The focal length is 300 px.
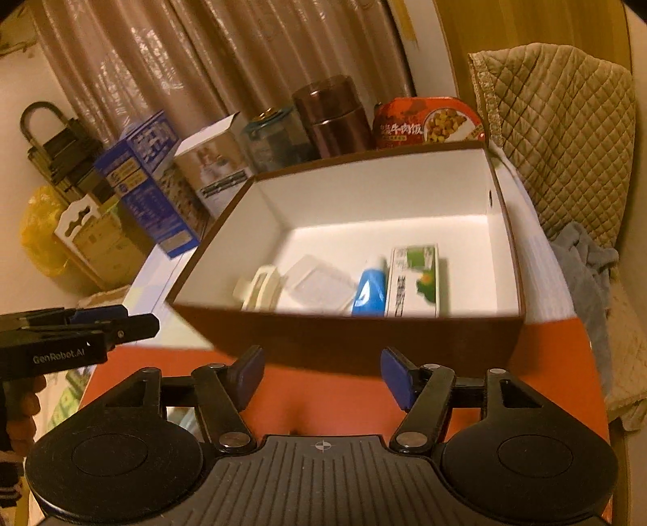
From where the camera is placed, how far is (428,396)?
75mm

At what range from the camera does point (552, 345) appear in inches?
9.17

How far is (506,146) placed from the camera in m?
0.461

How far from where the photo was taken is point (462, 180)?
1.116ft

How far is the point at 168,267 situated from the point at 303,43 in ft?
3.695

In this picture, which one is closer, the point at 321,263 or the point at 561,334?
the point at 561,334

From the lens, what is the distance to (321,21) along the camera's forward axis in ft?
3.012

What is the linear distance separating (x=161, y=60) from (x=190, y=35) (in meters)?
0.238

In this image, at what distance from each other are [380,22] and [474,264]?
121.8 cm

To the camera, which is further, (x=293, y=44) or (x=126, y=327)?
(x=293, y=44)

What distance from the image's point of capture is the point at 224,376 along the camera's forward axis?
3.67 inches

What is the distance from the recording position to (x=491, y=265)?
12.58 inches

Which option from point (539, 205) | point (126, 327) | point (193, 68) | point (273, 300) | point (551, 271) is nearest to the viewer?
point (126, 327)

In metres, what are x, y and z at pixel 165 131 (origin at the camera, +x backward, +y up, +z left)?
(-0.547, 0.330, 0.348)

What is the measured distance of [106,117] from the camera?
4.281ft

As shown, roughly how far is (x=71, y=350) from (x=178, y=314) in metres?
0.183

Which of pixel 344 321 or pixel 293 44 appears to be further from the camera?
pixel 293 44

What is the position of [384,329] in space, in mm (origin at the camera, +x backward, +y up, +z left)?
(-203, -34, -42)

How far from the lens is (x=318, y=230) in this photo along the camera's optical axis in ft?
1.567

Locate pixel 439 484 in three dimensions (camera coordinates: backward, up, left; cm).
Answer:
(-4.3, -3.7, -2.1)

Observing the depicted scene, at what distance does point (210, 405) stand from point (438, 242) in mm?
362

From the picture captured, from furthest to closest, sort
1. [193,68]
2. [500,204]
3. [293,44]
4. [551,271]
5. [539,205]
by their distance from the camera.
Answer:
[193,68] → [293,44] → [539,205] → [551,271] → [500,204]

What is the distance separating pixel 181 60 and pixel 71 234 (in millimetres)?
1033
